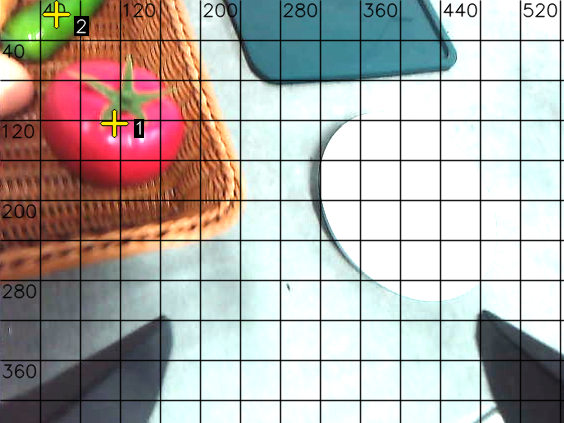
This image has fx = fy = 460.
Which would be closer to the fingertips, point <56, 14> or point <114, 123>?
point <114, 123>
